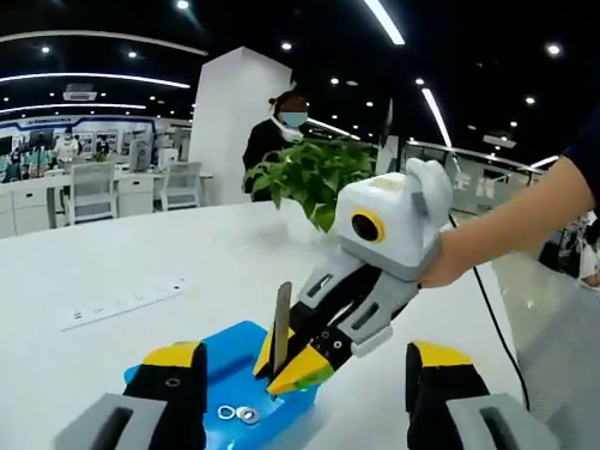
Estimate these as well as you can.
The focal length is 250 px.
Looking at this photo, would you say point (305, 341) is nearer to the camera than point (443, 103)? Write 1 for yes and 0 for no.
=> 1
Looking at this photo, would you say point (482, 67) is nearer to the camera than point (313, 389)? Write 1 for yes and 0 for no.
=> 0
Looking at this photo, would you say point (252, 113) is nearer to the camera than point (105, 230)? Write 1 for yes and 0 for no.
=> 0
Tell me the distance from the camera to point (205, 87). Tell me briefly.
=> Close to 10.5 feet.
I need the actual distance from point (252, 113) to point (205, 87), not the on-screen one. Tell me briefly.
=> Close to 3.1 feet.
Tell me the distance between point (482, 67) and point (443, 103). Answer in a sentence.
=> It's about 4.9 feet.
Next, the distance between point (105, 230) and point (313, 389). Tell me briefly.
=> About 2.6 feet.
